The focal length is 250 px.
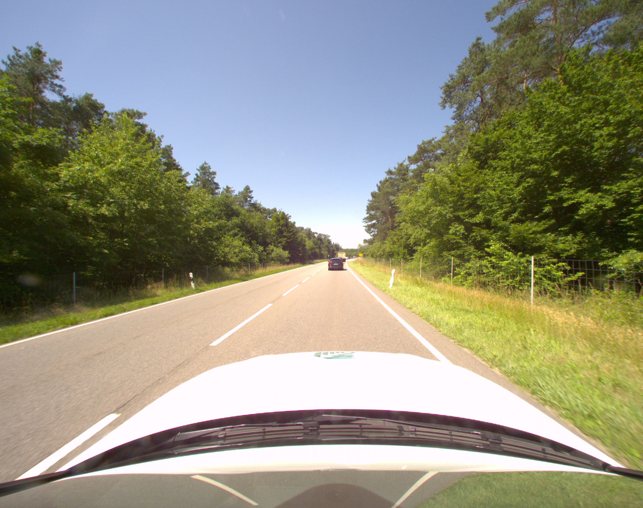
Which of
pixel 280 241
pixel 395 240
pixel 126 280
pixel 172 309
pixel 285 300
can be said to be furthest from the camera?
pixel 280 241

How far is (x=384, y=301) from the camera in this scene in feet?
27.7

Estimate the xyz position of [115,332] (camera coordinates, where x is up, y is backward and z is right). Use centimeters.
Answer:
(-165, -553, -438)

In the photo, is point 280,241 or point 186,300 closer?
point 186,300

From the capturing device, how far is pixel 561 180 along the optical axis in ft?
36.7

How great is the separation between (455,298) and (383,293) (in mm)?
2725

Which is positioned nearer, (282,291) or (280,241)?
(282,291)

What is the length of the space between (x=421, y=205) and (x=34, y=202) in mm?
19372

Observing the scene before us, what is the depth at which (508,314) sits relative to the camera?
593 cm

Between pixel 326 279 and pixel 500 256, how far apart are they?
33.9 feet

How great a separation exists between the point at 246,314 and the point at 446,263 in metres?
11.9

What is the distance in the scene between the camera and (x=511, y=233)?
1117 centimetres

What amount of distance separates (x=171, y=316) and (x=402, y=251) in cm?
3140

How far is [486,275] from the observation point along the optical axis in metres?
12.5

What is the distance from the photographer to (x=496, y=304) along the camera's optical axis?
6.28 metres

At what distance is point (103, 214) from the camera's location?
499 inches

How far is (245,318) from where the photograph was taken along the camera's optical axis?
6.35 m

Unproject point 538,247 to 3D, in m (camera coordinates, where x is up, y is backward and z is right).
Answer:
(0.29, -11.45, 10.21)

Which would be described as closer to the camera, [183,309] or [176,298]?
[183,309]

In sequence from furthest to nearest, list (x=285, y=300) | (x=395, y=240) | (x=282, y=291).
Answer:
(x=395, y=240) → (x=282, y=291) → (x=285, y=300)

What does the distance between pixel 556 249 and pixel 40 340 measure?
1570 cm

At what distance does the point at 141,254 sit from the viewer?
1589cm

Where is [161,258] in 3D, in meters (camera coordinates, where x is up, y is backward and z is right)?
(-0.37, -20.24, -12.50)
